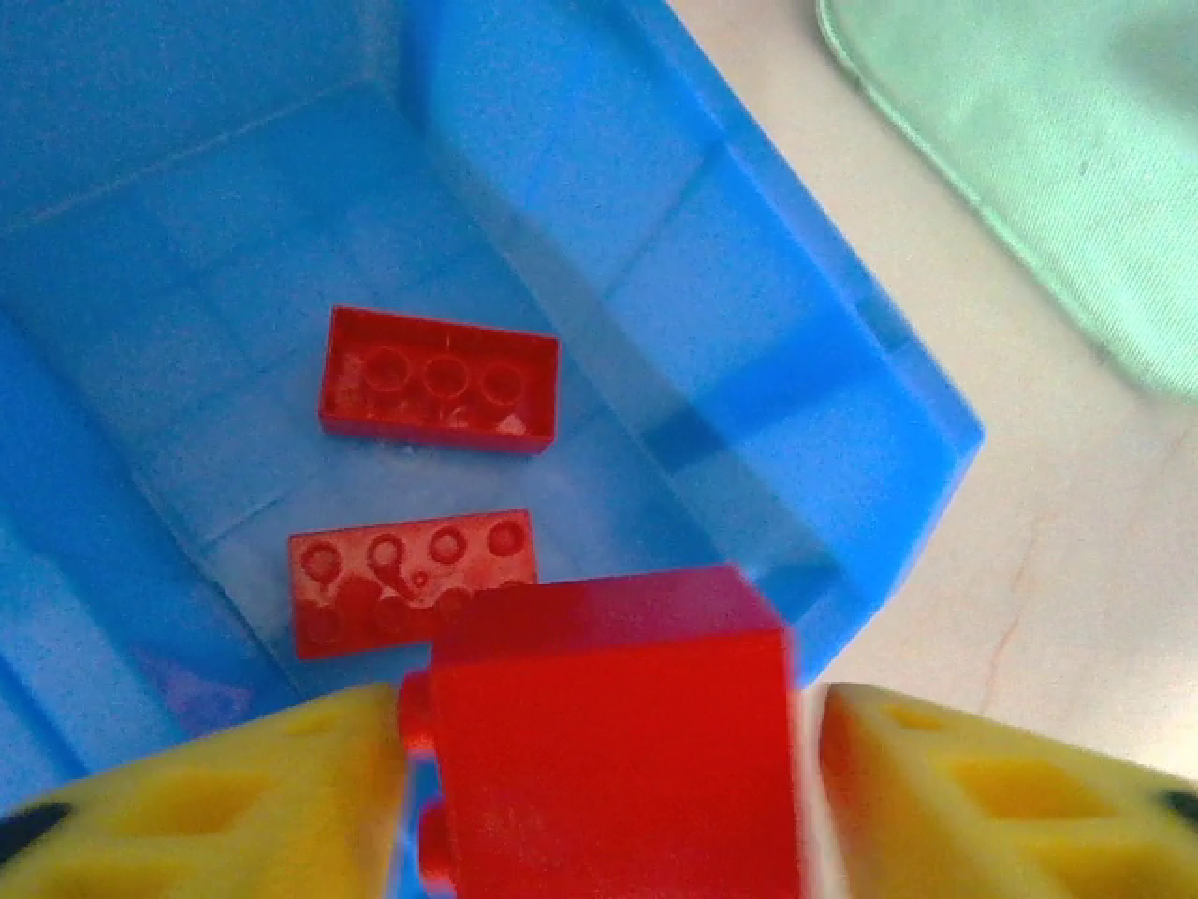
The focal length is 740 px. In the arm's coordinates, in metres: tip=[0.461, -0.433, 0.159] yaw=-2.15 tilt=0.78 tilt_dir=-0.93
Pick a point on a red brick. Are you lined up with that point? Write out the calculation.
Red brick: at (599, 789)
Where the gripper would land if lowered vertically: (612, 722)
Offset right in the image ≈ -0.007 m
Offset up in the image ≈ -0.004 m
Image right, in the arm's axes = (cos(yaw), sin(yaw)) = (cos(-2.15), sin(-2.15)) = (-0.547, -0.837)
Image up, in the arm's axes = (-sin(yaw), cos(yaw)) = (0.837, -0.547)
Move = offset right × image right + offset up × image up = -0.007 × (-0.547, -0.837) + (-0.004) × (0.837, -0.547) = (0.000, 0.008) m
Goal = tip + move = (0.461, -0.433) + (0.000, 0.008) = (0.461, -0.425) m
Distance to move = √(0.000² + 0.008²) = 0.008 m
Lined up (within 0.02 m)? 0.008 < 0.02, so yes
